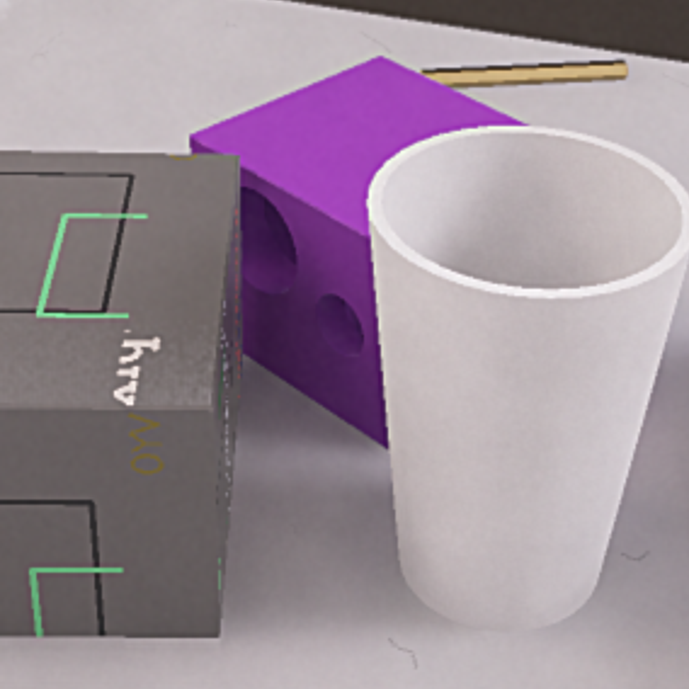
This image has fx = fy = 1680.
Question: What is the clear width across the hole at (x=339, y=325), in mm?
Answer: 19

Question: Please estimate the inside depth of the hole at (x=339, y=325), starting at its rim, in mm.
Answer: 10

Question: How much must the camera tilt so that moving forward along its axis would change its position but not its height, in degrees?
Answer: 36

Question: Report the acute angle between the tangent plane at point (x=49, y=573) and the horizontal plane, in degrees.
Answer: 90

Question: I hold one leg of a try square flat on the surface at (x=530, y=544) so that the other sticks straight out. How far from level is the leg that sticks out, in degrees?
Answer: 6

